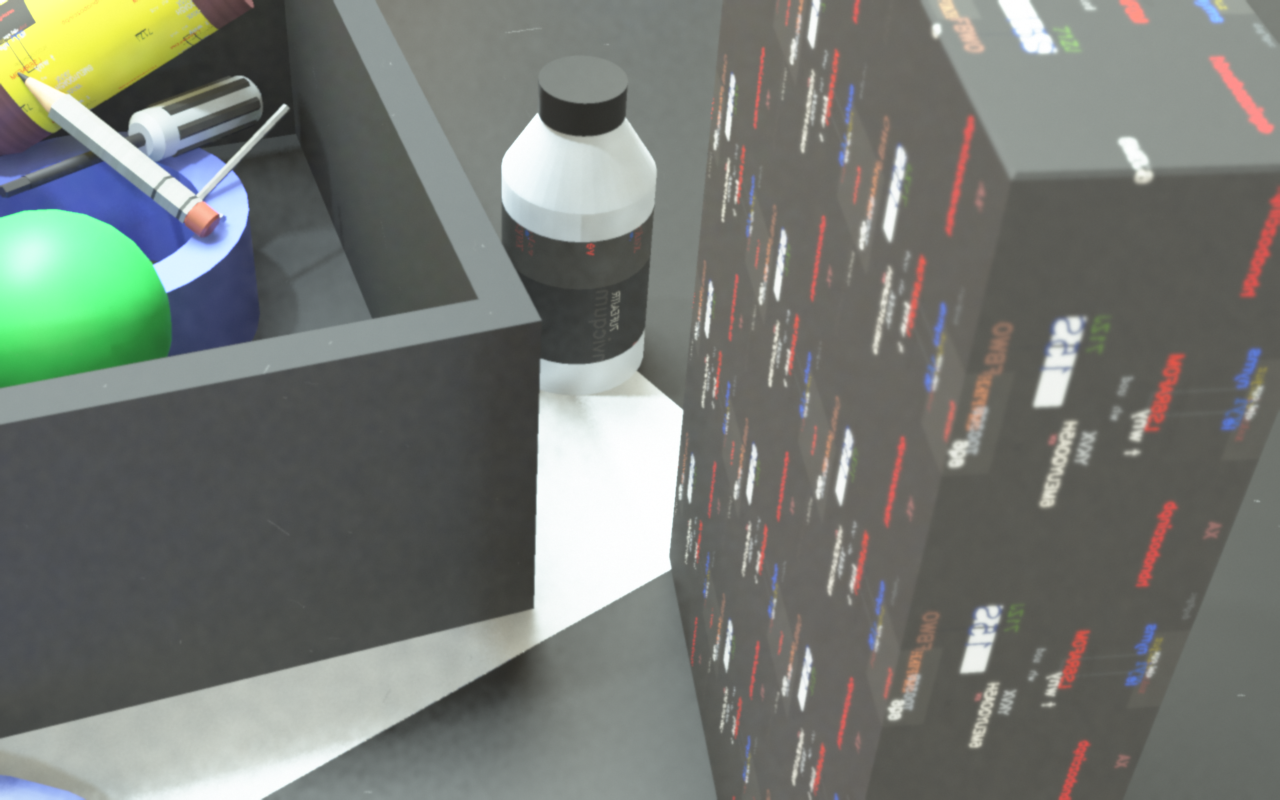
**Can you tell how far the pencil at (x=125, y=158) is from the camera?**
Approximately 0.614 metres

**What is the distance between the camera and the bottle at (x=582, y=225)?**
Approximately 0.596 metres

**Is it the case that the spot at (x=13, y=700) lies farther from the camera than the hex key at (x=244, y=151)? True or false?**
False

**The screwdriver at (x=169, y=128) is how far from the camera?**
Approximately 0.642 metres

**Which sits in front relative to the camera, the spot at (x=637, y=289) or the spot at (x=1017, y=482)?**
The spot at (x=1017, y=482)

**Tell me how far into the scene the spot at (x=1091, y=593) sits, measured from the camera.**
Approximately 0.314 metres

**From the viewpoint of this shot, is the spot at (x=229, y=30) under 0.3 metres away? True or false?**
False

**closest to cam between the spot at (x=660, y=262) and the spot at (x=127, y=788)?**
The spot at (x=127, y=788)

